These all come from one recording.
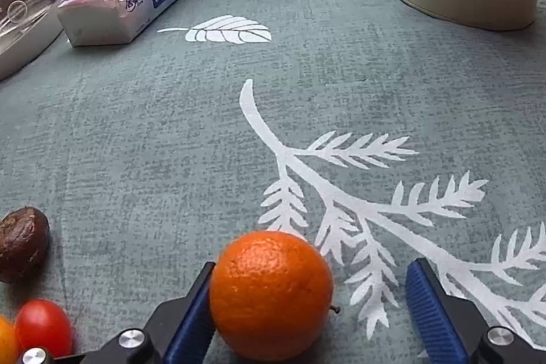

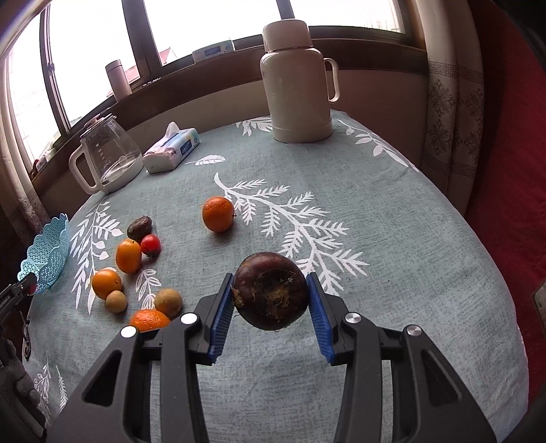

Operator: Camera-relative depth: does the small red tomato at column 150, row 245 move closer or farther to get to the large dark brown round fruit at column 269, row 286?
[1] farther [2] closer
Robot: 2
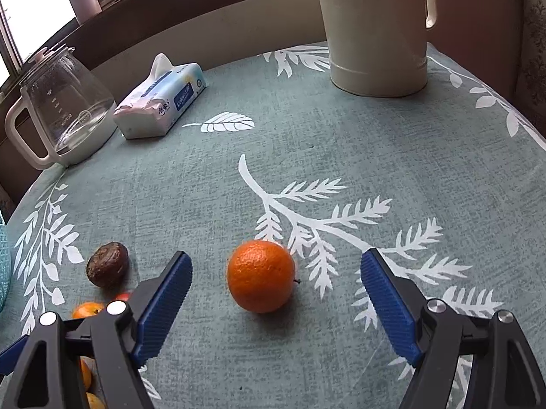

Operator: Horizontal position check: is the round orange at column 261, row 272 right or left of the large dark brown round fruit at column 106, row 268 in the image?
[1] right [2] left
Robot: 1
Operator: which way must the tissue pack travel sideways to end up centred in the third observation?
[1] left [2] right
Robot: 2
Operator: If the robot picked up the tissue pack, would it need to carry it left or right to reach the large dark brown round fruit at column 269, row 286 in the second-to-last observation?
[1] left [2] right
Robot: 2
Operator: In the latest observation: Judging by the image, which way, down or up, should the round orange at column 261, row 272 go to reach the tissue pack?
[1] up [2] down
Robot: 1
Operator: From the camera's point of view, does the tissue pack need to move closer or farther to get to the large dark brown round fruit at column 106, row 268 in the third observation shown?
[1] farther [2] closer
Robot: 2
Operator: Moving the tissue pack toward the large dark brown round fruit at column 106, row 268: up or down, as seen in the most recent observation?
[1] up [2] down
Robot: 2
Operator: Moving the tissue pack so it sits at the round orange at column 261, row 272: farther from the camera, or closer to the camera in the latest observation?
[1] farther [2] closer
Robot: 2
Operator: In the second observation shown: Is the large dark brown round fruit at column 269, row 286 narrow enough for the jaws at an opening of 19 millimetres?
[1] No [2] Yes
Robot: 1
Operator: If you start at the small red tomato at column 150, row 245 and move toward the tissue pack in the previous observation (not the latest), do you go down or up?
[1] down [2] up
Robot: 2
